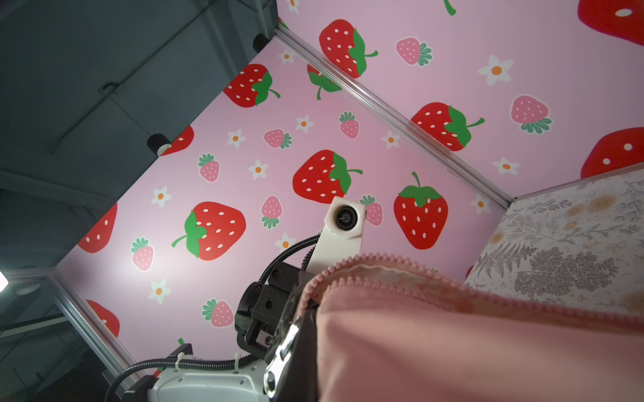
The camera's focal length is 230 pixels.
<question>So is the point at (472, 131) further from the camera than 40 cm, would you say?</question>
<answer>yes</answer>
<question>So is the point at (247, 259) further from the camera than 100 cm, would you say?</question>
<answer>no</answer>
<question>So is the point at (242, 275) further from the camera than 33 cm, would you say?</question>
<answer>yes</answer>
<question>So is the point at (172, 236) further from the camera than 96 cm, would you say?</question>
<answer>no</answer>
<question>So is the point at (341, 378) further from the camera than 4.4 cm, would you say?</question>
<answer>yes</answer>
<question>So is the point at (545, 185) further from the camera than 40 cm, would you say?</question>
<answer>yes</answer>
